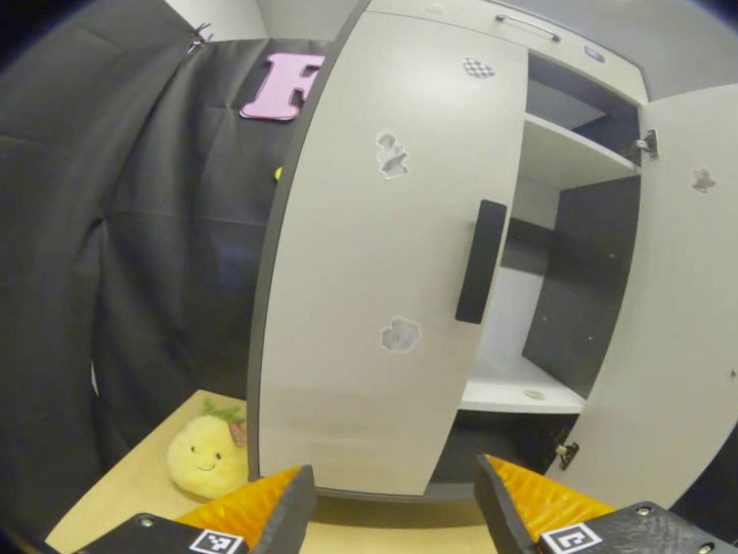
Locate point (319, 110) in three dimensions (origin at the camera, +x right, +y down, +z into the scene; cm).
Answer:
(-6.4, -23.7, 35.6)

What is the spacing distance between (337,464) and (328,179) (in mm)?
441

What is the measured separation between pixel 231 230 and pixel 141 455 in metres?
0.714

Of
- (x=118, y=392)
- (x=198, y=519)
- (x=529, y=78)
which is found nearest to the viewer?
(x=198, y=519)

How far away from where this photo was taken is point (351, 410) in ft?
1.301

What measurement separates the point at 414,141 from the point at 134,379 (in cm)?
112.2

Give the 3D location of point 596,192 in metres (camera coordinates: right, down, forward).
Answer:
(0.440, -0.202, 0.512)

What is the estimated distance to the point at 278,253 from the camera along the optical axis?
37.4 centimetres

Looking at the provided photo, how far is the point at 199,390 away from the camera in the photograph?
35.22 inches

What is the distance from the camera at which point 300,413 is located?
1.298 ft

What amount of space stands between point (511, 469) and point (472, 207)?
0.333m

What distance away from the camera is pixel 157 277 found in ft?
2.790

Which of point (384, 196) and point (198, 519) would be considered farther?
point (384, 196)

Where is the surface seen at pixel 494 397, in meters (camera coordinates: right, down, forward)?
(0.192, 0.208, 0.442)

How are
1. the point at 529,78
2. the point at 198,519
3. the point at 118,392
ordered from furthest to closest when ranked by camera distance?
the point at 118,392
the point at 529,78
the point at 198,519

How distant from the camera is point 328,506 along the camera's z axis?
1.636ft

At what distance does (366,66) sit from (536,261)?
55.9cm

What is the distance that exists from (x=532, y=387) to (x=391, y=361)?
0.299 metres

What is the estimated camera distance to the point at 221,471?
428mm

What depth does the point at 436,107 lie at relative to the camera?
0.362m

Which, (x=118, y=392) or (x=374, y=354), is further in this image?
(x=118, y=392)

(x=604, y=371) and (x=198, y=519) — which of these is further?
(x=604, y=371)

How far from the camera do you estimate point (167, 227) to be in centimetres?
84.8
